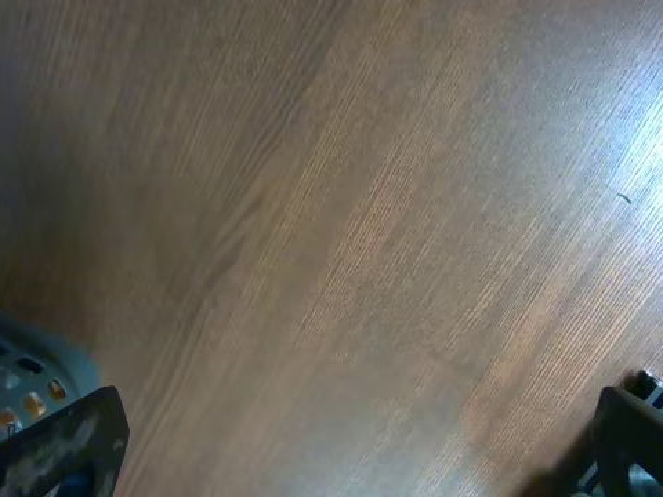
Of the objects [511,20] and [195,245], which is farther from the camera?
[195,245]

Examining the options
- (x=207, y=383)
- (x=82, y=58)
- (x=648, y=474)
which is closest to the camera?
(x=648, y=474)

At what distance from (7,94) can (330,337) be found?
1.050ft

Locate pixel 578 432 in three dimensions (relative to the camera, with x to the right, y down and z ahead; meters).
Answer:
(0.198, 0.148, 0.344)

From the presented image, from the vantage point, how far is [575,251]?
31.1 cm

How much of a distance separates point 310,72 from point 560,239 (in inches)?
8.47

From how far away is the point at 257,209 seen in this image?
0.351m

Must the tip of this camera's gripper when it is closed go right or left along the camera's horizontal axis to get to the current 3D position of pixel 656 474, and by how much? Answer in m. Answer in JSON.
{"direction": "right", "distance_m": 0.044}

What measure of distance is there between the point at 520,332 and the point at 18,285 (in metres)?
0.428

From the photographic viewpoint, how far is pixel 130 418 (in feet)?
0.300

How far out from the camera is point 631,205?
11.64 inches

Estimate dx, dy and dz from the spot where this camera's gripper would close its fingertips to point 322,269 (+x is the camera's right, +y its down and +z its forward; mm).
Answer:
(-13, -18, 258)

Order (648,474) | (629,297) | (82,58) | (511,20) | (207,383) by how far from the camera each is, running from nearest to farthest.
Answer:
(648,474)
(511,20)
(629,297)
(82,58)
(207,383)

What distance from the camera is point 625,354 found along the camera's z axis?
0.322m

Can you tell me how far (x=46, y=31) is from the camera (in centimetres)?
35.0

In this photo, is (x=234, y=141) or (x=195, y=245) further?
(x=195, y=245)

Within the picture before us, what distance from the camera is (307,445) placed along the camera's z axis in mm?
397

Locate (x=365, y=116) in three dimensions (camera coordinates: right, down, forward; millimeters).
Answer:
(25, -94, 318)

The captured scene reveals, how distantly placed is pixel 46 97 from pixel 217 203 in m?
0.158

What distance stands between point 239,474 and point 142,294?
0.613 feet

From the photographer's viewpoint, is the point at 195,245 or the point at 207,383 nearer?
the point at 195,245

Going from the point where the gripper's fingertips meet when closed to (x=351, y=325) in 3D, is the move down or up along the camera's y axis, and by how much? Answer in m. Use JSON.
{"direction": "down", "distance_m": 0.027}

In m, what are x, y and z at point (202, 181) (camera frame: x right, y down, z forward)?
(-0.099, -0.052, 0.355)

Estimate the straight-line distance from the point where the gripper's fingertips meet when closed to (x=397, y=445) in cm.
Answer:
31.8

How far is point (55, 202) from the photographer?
15.16 inches

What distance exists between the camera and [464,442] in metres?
0.366

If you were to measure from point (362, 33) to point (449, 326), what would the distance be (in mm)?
223
